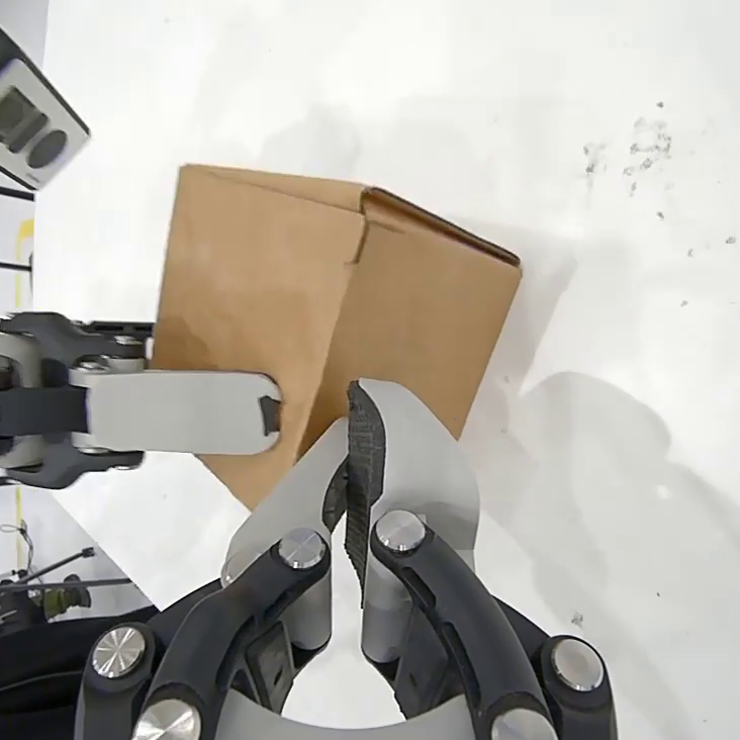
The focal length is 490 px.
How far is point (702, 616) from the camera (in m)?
0.124
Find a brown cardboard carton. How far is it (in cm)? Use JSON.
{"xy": [319, 285], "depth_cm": 11.4}
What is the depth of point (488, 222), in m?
0.163
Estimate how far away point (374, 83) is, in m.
0.193
